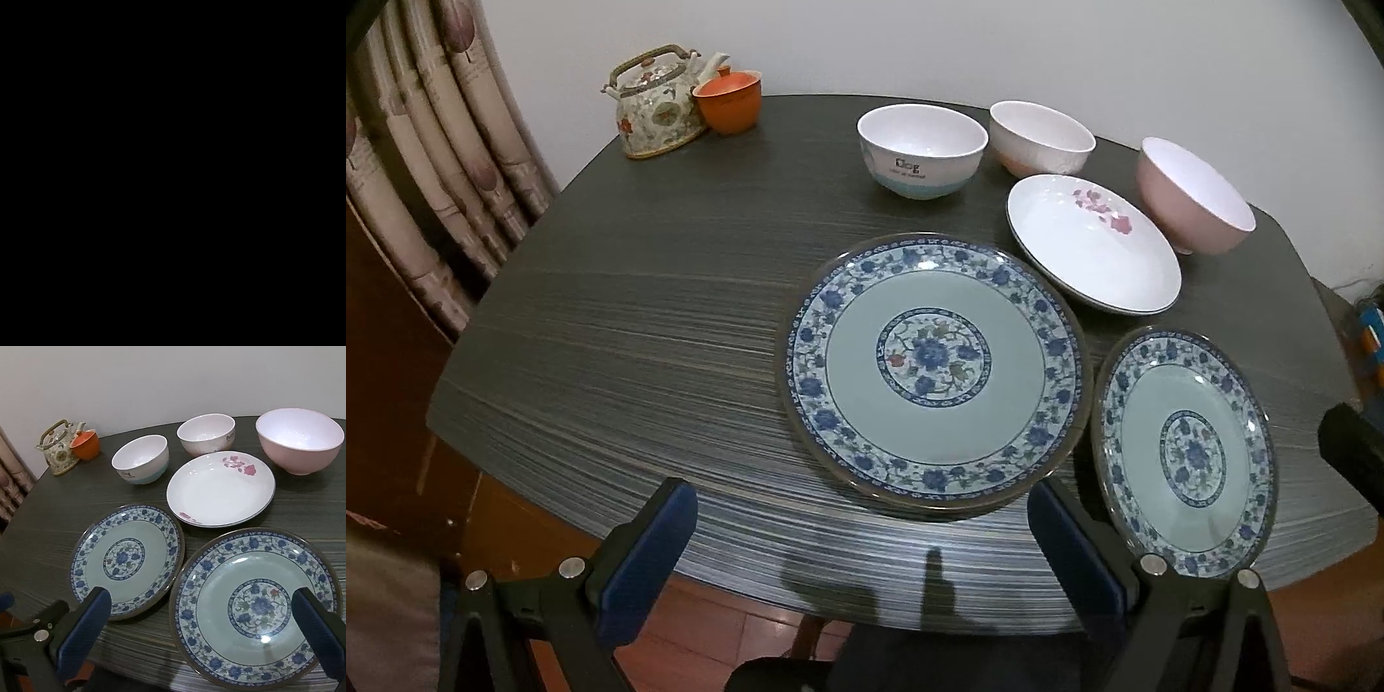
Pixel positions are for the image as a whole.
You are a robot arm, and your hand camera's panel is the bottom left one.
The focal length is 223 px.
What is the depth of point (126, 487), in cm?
44.8
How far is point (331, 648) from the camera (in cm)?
6.6
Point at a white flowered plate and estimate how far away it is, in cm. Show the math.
Position in the image: (221, 489)
Opposite edges: (166, 499), (275, 480)
Size in the image = sqrt((275 - 166)^2 + (499 - 480)^2) = 111 px
Physical size ≈ 17.4 cm
Depth = focal length * physical size / size in the image = 223 * 17.4 / 111 = 35.0 cm
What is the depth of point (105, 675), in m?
0.230
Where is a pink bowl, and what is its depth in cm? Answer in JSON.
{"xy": [299, 440], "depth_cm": 37.3}
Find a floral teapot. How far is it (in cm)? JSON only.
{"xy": [60, 447], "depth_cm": 52.8}
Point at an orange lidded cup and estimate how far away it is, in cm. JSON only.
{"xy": [85, 444], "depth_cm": 52.0}
